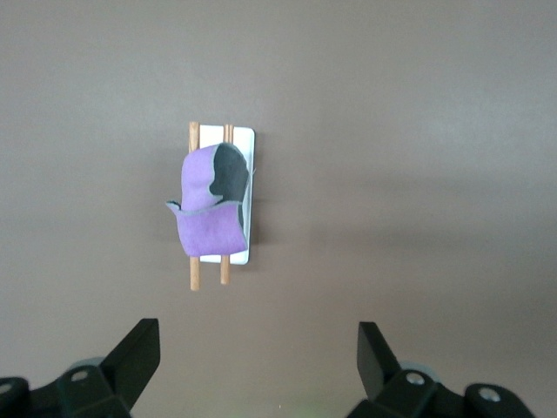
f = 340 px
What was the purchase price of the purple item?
The price cannot be determined from the photo.

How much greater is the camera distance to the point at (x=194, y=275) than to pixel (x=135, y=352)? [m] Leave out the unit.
0.371

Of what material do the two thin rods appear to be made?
They appear to be made of wood.

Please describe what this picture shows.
The picture shows a purple and dark grey piece of cloth draped over two wooden rods above a white rectangular object on a plain, slightly shiny surface, with two black gripper fingers at the lower edge.

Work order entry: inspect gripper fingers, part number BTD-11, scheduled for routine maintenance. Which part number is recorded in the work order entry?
The recorded part number is BTD-11.

